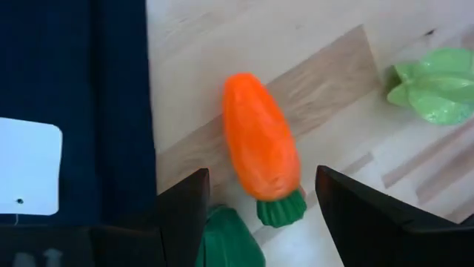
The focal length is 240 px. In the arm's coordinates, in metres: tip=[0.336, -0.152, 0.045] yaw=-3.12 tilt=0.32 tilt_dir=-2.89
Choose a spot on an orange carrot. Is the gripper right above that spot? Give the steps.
Orange carrot: pixel (261, 144)
Spot straight below the gripper: (248, 163)
Gap right in the picture ≈ 0.006 m
Gap up in the picture ≈ 0.010 m
Picture right, in the arm's axes = (cos(yaw), sin(yaw)) = (cos(-3.12), sin(-3.12)) = (-1.000, -0.022)
Picture up, in the arm's axes = (-sin(yaw), cos(yaw)) = (0.022, -1.000)
Move = gap right · picture right + gap up · picture up = 0.006 · (-1.000, -0.022) + 0.010 · (0.022, -1.000) = (-0.006, -0.010) m
Target = tip + move = (0.336, -0.152) + (-0.006, -0.010) = (0.330, -0.162) m
Length of the move = √((-0.006)² + (-0.010)²) = 0.012 m
Lined up (within 0.02 m)? 0.012 < 0.02, so yes
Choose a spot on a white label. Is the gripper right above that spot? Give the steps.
White label: pixel (28, 167)
Spot straight below the gripper: (248, 163)
Gap right in the picture ≈ -0.107 m
Gap up in the picture ≈ 0.001 m
Picture right, in the arm's axes = (cos(yaw), sin(yaw)) = (cos(-3.12), sin(-3.12)) = (-1.000, -0.022)
Picture up, in the arm's axes = (-sin(yaw), cos(yaw)) = (0.022, -1.000)
Move = gap right · picture right + gap up · picture up = -0.107 · (-1.000, -0.022) + 0.001 · (0.022, -1.000) = (0.107, 0.001) m
Target = tip + move = (0.336, -0.152) + (0.107, 0.001) = (0.443, -0.151) m
Length of the move = √(0.107² + 0.001²) = 0.107 m
Lined up (within 0.02 m)? 0.107 ≥ 0.02, so no
